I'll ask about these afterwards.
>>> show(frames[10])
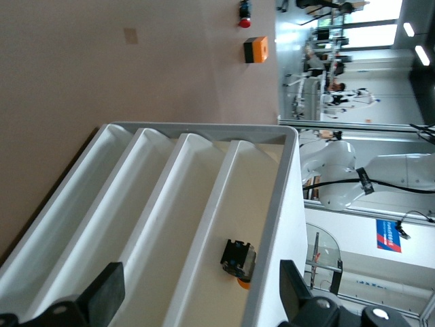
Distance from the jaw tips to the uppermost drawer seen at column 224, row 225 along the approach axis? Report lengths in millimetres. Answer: about 133 mm
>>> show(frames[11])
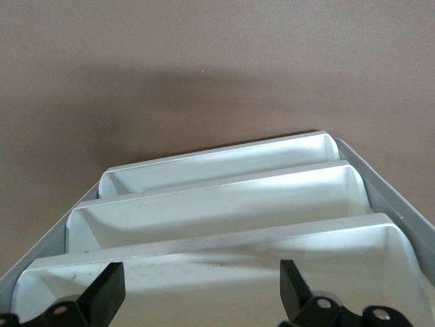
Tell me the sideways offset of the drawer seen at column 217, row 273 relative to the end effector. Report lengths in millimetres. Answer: 9 mm right
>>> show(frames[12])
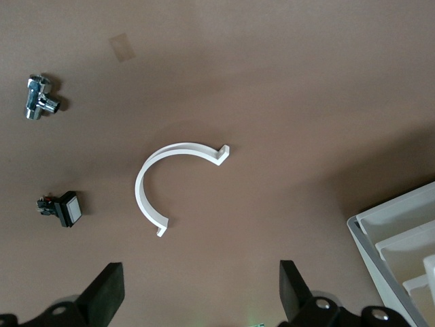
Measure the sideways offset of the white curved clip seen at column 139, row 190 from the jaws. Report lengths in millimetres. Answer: 114 mm left
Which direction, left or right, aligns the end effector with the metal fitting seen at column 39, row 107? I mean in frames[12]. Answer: left
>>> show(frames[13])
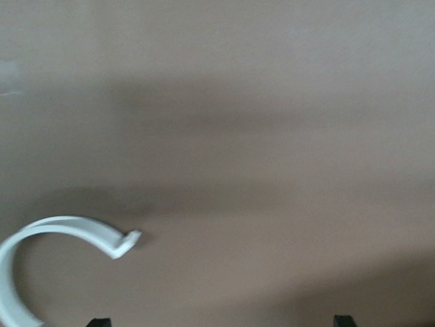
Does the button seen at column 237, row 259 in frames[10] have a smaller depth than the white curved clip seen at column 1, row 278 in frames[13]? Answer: yes
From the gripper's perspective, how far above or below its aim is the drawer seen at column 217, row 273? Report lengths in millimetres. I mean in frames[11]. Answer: 8 mm down
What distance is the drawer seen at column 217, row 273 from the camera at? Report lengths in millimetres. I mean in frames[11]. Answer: about 171 mm
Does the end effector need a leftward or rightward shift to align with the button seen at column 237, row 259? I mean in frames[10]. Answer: right
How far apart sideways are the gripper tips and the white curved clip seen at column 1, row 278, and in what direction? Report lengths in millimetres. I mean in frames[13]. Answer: 256 mm left
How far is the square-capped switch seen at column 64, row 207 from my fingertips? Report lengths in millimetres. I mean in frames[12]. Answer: about 335 mm
